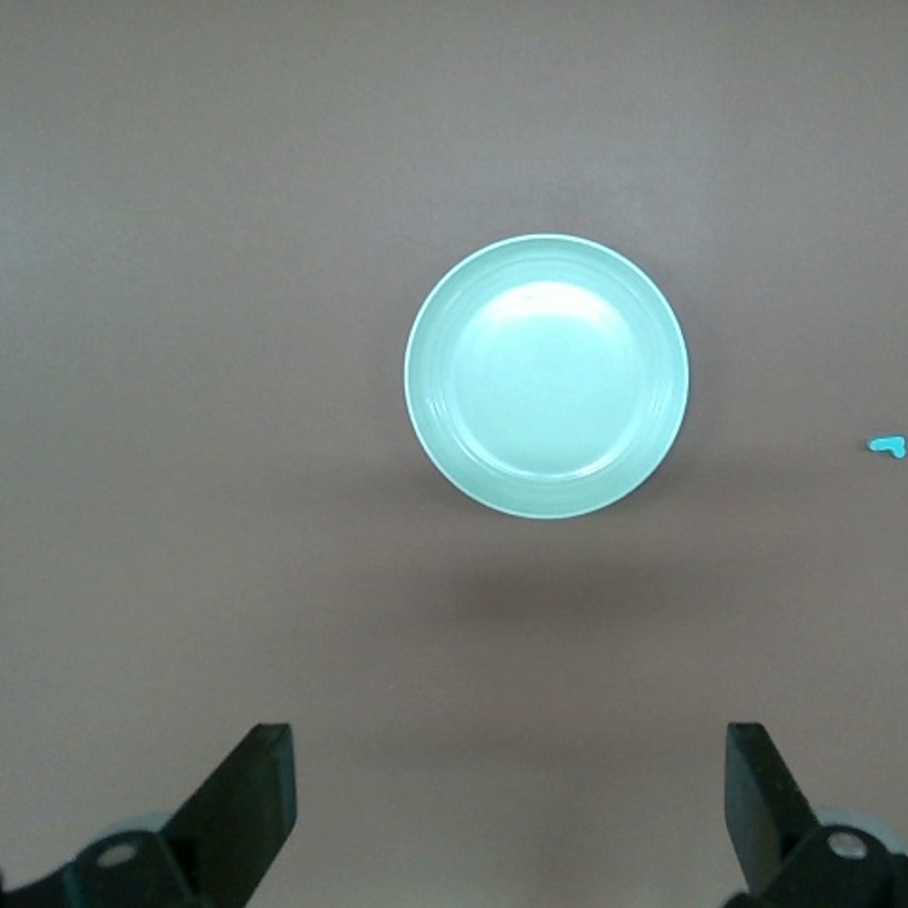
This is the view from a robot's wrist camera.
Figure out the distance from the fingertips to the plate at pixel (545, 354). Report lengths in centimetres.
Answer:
around 38.7 cm
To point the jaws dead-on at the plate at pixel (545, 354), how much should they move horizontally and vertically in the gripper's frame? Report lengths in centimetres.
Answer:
right 0.1 cm, up 10.7 cm
